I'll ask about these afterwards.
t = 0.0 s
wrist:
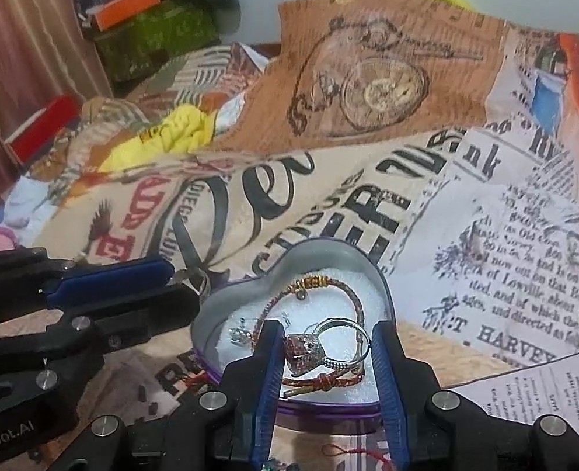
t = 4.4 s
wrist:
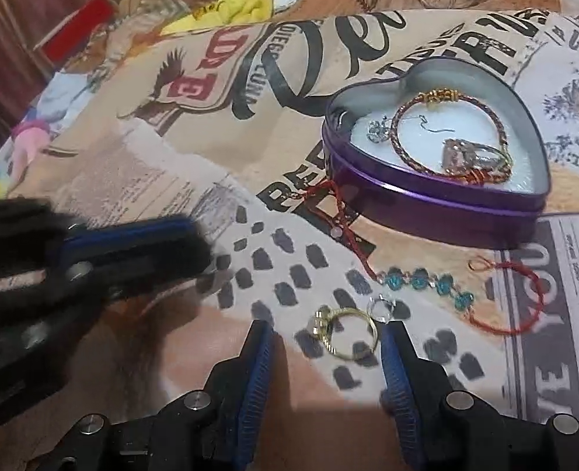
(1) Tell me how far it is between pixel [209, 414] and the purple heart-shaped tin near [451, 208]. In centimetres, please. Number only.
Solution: 10.8
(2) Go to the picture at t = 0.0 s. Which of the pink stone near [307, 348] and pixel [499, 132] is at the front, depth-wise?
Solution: pink stone near [307, 348]
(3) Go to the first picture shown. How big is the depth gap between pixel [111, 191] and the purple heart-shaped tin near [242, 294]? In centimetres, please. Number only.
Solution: 14.8
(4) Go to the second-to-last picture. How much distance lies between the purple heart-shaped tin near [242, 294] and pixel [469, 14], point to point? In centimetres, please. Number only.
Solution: 69.9
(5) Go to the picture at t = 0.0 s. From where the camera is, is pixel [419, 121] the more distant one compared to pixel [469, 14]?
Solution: nope
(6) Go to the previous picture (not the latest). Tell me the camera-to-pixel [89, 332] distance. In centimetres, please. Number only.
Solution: 10.1
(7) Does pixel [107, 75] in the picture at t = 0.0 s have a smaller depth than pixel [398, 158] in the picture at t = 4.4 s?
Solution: nope
